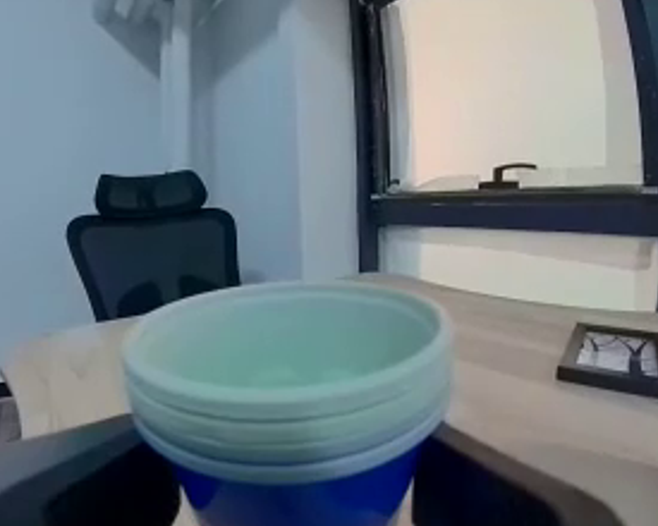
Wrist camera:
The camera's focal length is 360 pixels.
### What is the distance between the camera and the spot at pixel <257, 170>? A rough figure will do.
I'd say 125 cm.

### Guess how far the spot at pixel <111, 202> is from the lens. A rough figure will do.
It's 93 cm away.

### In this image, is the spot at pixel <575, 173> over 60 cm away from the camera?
yes

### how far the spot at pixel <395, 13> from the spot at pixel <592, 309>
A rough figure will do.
Roughly 109 cm in a straight line.

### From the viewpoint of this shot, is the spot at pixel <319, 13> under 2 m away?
yes

